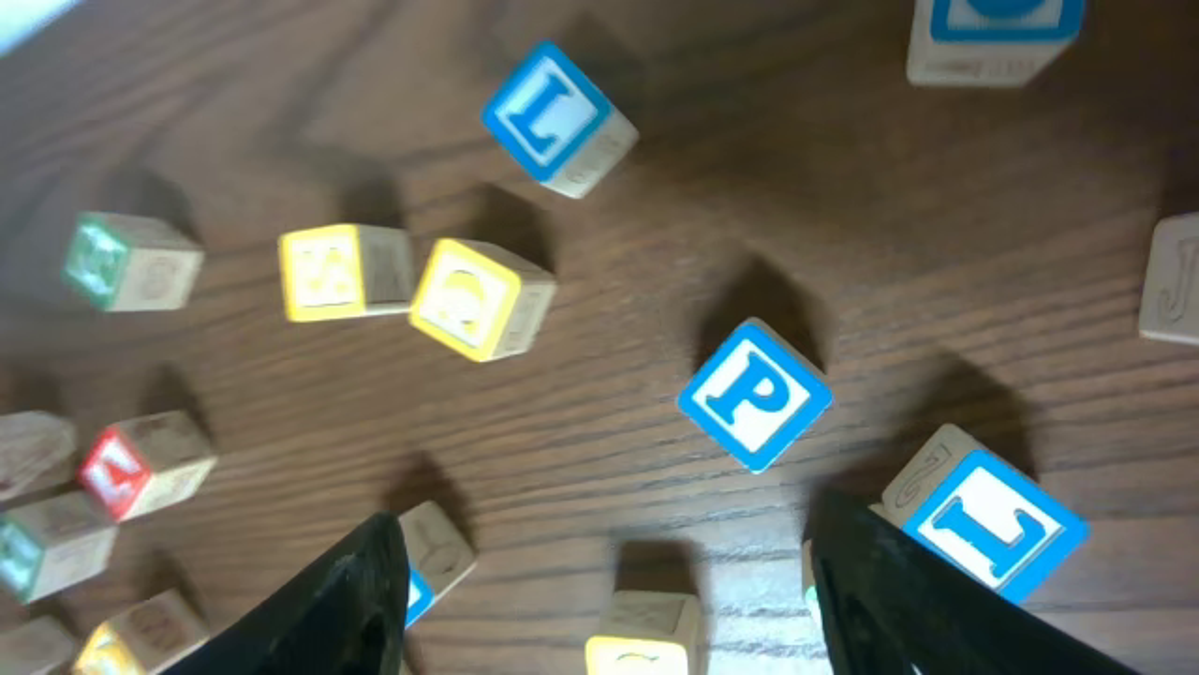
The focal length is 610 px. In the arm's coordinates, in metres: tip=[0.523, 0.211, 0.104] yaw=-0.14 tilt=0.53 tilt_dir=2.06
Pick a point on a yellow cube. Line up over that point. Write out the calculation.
Yellow cube: at (347, 261)
Where the gripper would land: (701, 441)
Error right in the picture ≈ -0.109 m
Error up in the picture ≈ 0.056 m
Picture right, in the arm's axes = (cos(yaw), sin(yaw)) = (cos(-0.14), sin(-0.14)) = (0.990, -0.140)
Picture up, in the arm's axes = (-sin(yaw), cos(yaw)) = (0.140, 0.990)
Move = error right × picture right + error up × picture up = -0.109 × (0.990, -0.140) + 0.056 × (0.140, 0.990) = (-0.100, 0.071) m
Target = tip + move = (0.523, 0.211) + (-0.100, 0.071) = (0.423, 0.282) m
Length of the move = √((-0.100)² + 0.071²) = 0.123 m
Lined up to begin with (within 0.02 m)? 0.123 ≥ 0.02, so no
